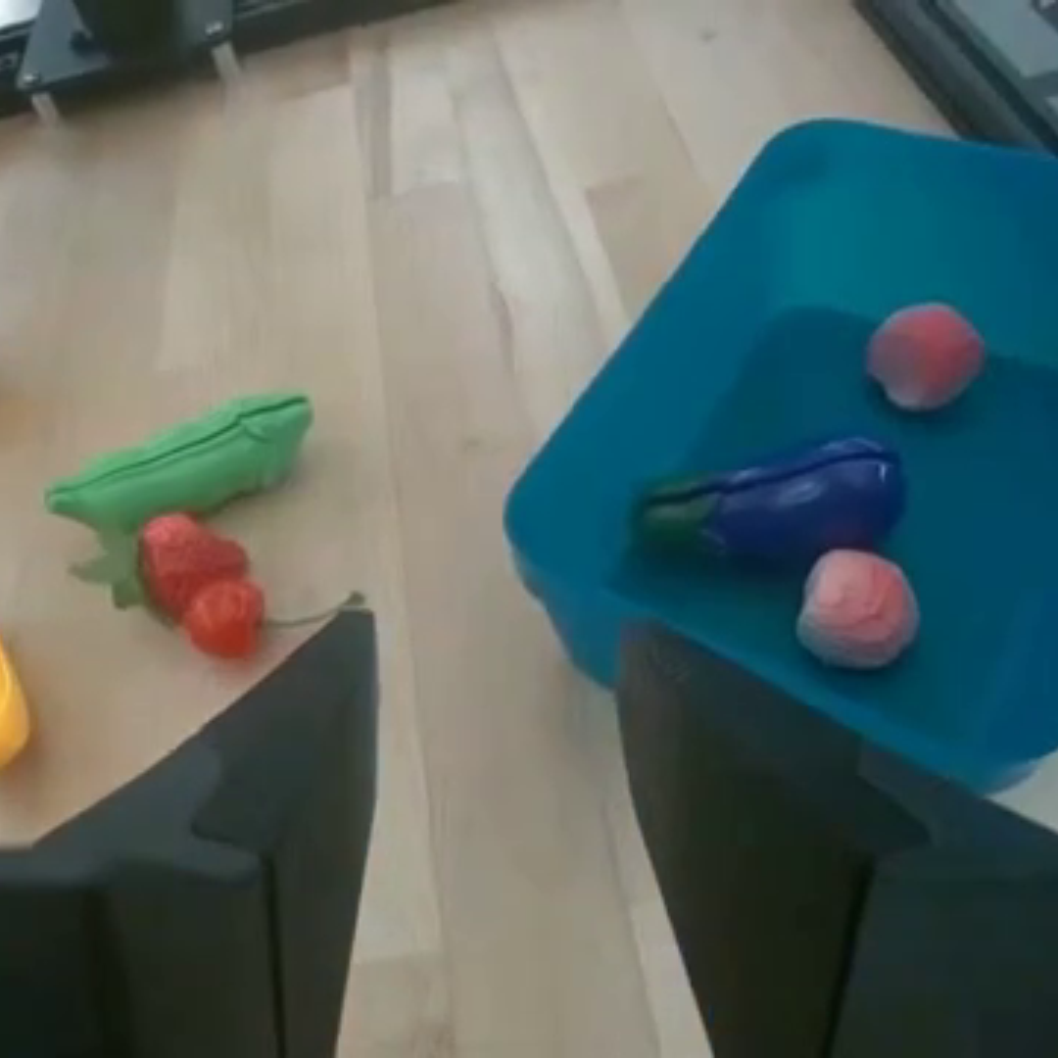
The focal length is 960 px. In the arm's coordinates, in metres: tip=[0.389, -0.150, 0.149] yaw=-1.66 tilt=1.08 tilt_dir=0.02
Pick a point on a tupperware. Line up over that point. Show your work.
Tupperware: pixel (997, 589)
Going straight down, the gripper lands at: (581, 1027)
Offset right in the picture ≈ 0.127 m
Offset up in the picture ≈ 0.104 m
Picture right, in the arm's axes = (cos(yaw), sin(yaw)) = (cos(-1.66), sin(-1.66)) = (-0.089, -0.996)
Picture up, in the arm's axes = (-sin(yaw), cos(yaw)) = (0.996, -0.089)
Move = offset right × picture right + offset up × picture up = 0.127 × (-0.089, -0.996) + 0.104 × (0.996, -0.089) = (0.092, -0.136) m
New position = tip + move = (0.389, -0.150) + (0.092, -0.136) = (0.481, -0.286) m
Distance to move = √(0.092² + (-0.136)²) = 0.164 m
Lined up before moving (within 0.02 m)? 0.164 ≥ 0.02, so no
